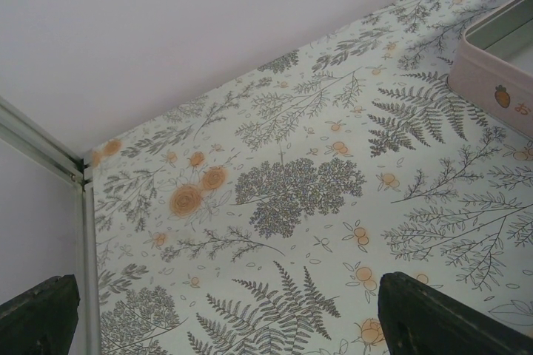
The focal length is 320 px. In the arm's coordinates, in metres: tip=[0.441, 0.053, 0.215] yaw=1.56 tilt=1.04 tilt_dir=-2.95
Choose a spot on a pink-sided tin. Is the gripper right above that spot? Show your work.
Pink-sided tin: pixel (490, 78)
Spot straight below the gripper: (309, 347)
Gap right in the picture ≈ 0.189 m
Gap up in the picture ≈ 0.199 m
Picture right, in the arm's axes = (cos(yaw), sin(yaw)) = (cos(1.56), sin(1.56)) = (0.011, 1.000)
Picture up, in the arm's axes = (-sin(yaw), cos(yaw)) = (-1.000, 0.011)
Move = gap right · picture right + gap up · picture up = 0.189 · (0.011, 1.000) + 0.199 · (-1.000, 0.011) = (-0.197, 0.191) m
Target = tip + move = (0.441, 0.053) + (-0.197, 0.191) = (0.244, 0.244) m
Distance to move = √((-0.197)² + 0.191²) = 0.274 m
Lined up (within 0.02 m)? 0.274 ≥ 0.02, so no
